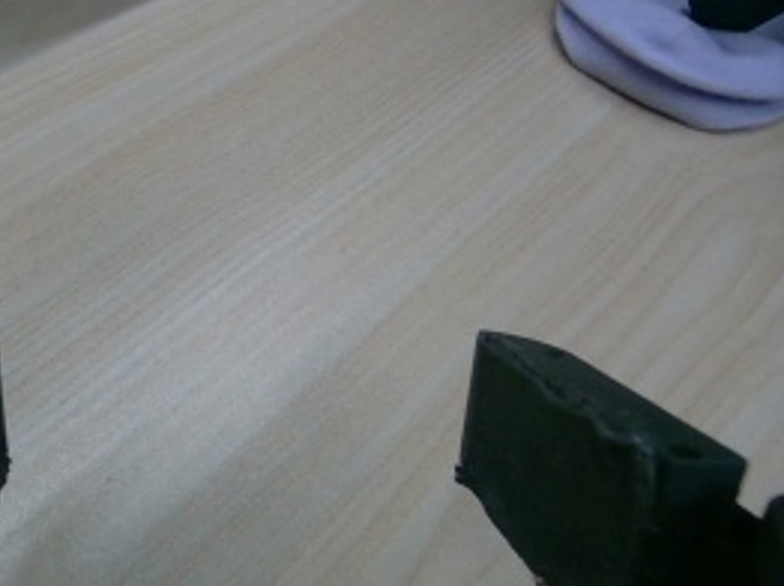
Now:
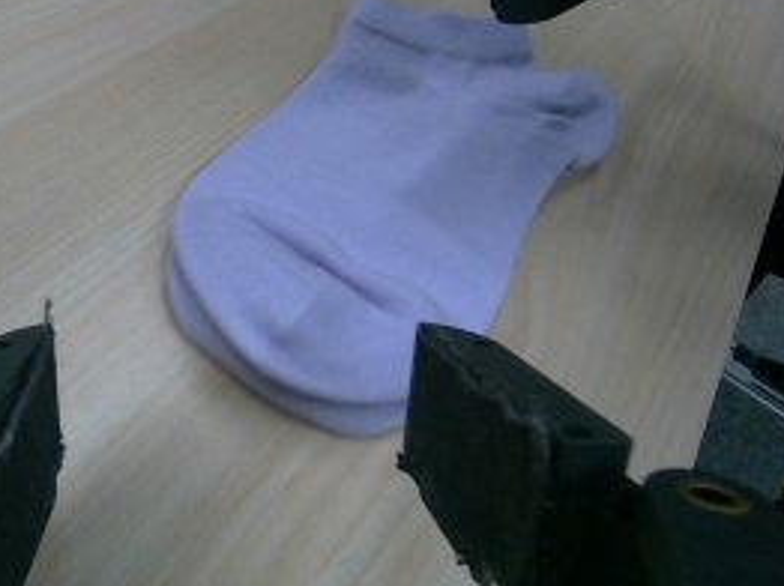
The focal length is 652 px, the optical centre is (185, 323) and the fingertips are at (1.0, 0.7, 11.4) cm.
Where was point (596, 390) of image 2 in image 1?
out of view
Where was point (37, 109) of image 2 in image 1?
[298, 43]
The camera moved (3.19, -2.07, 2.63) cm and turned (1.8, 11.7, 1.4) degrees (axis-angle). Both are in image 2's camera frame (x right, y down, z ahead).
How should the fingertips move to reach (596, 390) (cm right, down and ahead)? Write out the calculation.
Match in image 1: out of view, so can't triangulate
Depth: about 17.3 cm
Right of the camera = (x - centre x) * depth / focal length = (596 - 185) * 17.3 / 652 = 10.9 cm
Down from the camera = (y - centre y) * depth / focal length = (390 - 323) * 17.3 / 652 = 1.8 cm
Offset = (right, down, depth) - fingertips = (10.9, 1.8, 17.3) - (1.0, 0.7, 11.4) = (9.9, 1.1, 5.9) cm
Between the fingers? no
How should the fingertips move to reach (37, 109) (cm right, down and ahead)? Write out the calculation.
Match in image 1: (298, 43)
Lens distortion: small
Corrected for the turn = (298, 43) rotated by (-1.8, -11.7, -1.4) degrees = (157, 69)
Disparity in x = 157 - 37 = 120 px
Pixels from centre = 157 - 185 = -28 px
Depth = (focal length * move right - pixels from centre * move ahead) / disparity = (652 * 3.19 - (-28) * 2.63) / 120 = (2079.88 - (-73.64)) / 120 = 2153.52 / 120 = 17.9 cm
Right of the camera = (x - centre x) * depth / focal length = (37 - 185) * 17.9 / 652 = -4.1 cm
Down from the camera = (y - centre y) * depth / focal length = (109 - 323) * 17.9 / 652 = -5.9 cm
Offset = (right, down, depth) - fingertips = (-4.1, -5.9, 17.9) - (1.0, 0.7, 11.4) = (-5.1, -6.6, 6.5) cm
Between the fingers? no
